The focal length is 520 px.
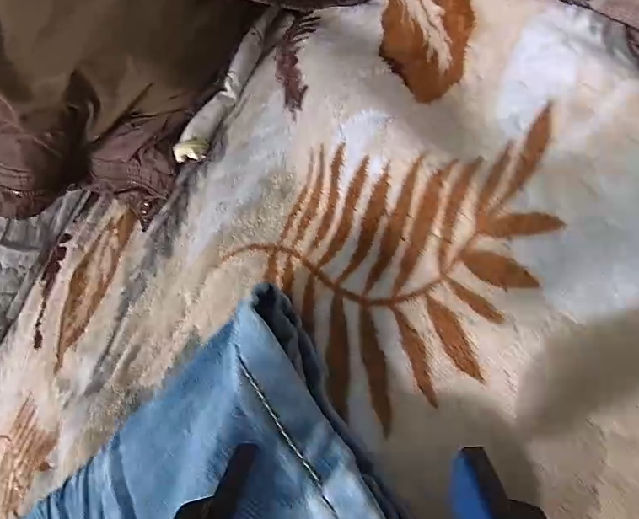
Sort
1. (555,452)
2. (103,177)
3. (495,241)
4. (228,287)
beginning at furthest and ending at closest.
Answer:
1. (103,177)
2. (228,287)
3. (495,241)
4. (555,452)

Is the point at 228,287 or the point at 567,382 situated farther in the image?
the point at 228,287

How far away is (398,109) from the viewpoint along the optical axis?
0.226m

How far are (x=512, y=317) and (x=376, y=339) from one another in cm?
5.4

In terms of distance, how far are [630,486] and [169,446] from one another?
6.90 inches

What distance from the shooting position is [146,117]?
1.349ft

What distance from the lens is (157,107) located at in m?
0.404

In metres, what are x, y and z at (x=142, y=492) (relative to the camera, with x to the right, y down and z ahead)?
(-0.081, 0.101, 0.204)

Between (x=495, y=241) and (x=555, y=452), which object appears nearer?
(x=555, y=452)

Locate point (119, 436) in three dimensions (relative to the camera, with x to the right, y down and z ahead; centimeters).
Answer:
(-10.0, 8.4, 23.1)

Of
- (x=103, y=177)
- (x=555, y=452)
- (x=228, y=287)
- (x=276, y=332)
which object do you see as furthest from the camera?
(x=103, y=177)

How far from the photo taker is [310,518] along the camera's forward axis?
146mm

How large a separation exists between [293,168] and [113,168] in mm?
224

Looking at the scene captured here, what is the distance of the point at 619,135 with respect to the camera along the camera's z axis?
149 millimetres

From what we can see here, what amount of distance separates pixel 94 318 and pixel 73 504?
0.195 meters

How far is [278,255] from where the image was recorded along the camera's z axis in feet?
0.840

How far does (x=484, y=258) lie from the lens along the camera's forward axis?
16.4 cm

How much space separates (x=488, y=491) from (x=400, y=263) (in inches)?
4.33

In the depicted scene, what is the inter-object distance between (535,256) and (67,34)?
0.396 metres

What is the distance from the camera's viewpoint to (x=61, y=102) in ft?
1.229

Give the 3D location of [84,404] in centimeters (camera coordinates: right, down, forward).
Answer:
(-15.4, 9.0, 30.4)

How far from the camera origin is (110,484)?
8.61 inches

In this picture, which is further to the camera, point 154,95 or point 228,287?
point 154,95
